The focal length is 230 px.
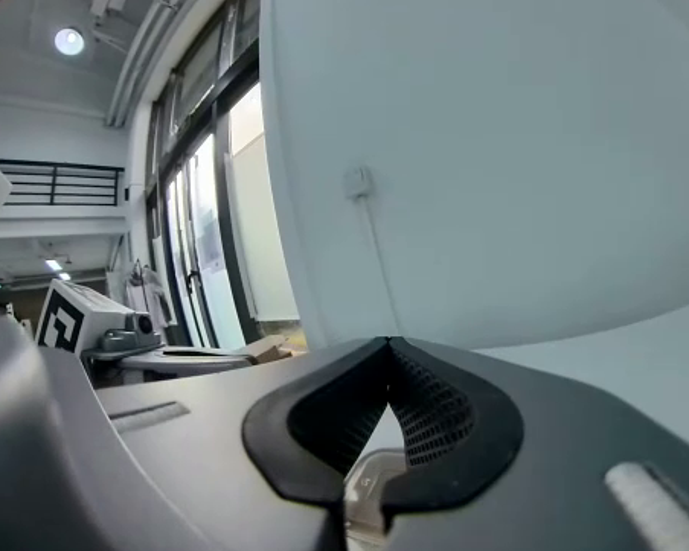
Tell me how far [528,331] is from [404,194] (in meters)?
0.489

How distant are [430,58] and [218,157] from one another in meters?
1.733

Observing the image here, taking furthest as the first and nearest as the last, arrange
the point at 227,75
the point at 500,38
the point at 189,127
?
the point at 189,127 → the point at 227,75 → the point at 500,38

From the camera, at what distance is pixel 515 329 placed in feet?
1.597

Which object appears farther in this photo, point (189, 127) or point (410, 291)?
point (189, 127)

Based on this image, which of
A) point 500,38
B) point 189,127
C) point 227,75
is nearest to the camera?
point 500,38

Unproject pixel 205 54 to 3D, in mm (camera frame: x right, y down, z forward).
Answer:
(-1895, -2543, 1867)

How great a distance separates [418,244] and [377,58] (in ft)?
2.013

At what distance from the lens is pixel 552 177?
14.22 inches

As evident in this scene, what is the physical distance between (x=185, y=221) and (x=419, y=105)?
242.3 centimetres

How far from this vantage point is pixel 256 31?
1.313 m

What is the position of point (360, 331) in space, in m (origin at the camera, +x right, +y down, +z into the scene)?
(0.049, 0.181, 0.755)

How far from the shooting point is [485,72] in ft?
1.217

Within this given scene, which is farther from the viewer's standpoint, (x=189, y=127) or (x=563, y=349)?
(x=189, y=127)

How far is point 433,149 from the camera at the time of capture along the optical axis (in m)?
0.507

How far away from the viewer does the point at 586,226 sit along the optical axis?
1.123 feet

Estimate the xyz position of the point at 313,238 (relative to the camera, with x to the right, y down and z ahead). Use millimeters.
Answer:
(-109, -125, 788)

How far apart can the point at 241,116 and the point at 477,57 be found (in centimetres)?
176.6

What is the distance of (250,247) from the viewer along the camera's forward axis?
5.161ft

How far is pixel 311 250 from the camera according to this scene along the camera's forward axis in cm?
80.1

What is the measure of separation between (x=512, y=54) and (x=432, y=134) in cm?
32.9

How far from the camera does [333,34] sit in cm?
58.2

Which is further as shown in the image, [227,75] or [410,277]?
[227,75]
